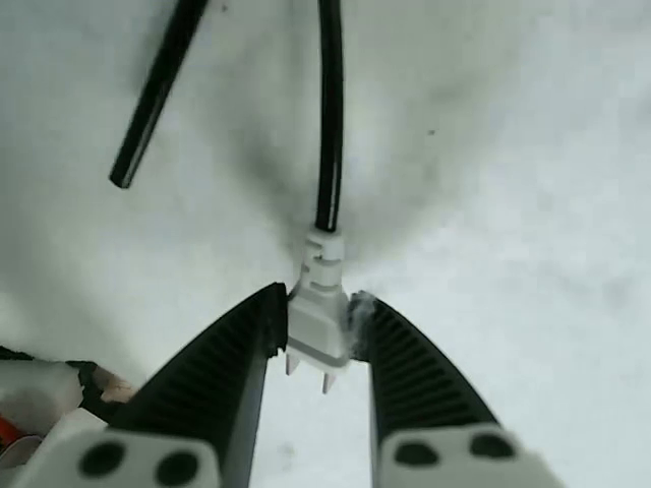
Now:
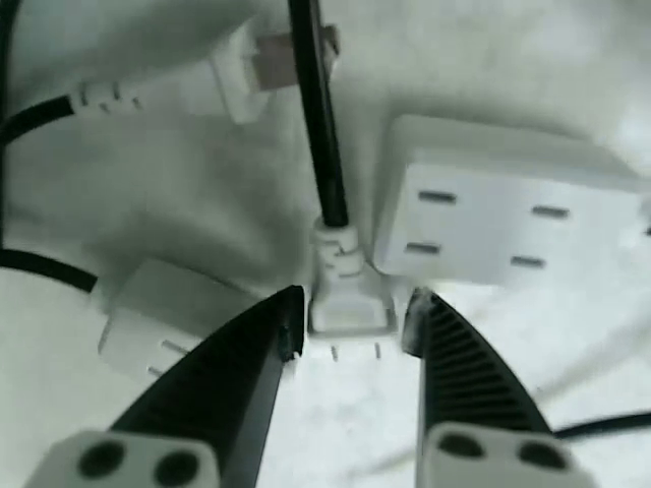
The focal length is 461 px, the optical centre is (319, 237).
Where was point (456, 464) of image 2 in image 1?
on the gripper
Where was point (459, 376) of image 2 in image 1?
on the gripper
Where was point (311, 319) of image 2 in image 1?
moved
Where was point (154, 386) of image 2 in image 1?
on the gripper
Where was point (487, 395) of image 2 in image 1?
on the gripper
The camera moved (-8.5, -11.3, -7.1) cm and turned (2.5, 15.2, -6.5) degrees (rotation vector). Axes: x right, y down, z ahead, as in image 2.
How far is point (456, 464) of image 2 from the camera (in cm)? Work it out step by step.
Same point in image 1: it moves with the camera, so can't triangulate
Depth by eye ≈ 7.0 cm
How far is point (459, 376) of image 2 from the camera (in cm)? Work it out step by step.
Same point in image 1: it moves with the camera, so can't triangulate
Depth by eye ≈ 9.5 cm
